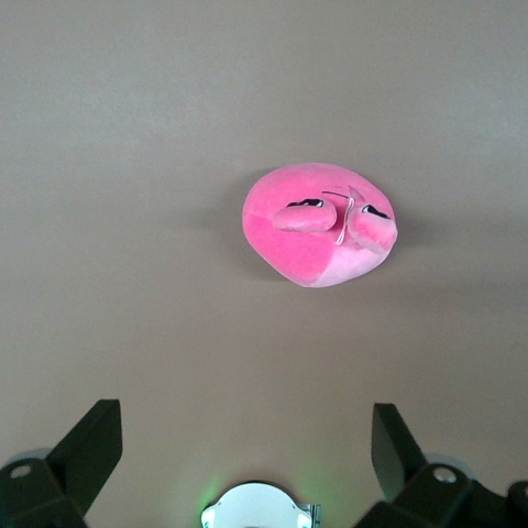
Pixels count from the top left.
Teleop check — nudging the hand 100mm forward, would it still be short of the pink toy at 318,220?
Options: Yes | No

Yes

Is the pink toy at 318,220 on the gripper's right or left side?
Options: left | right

right

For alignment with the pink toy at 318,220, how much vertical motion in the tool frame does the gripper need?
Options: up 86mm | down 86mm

up 86mm

